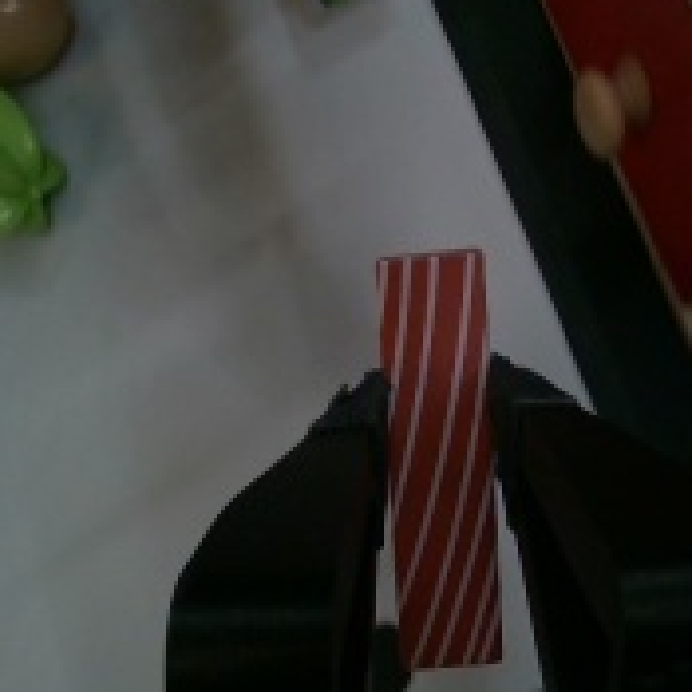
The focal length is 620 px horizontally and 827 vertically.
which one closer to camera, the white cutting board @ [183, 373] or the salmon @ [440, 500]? the salmon
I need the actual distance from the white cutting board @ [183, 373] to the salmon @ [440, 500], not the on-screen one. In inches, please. approximately 6.2 inches
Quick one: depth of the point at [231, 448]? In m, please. approximately 0.253 meters
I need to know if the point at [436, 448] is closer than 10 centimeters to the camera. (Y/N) N
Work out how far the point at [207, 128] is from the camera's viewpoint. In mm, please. approximately 276 millimeters
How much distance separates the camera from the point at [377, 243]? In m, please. approximately 0.253 meters
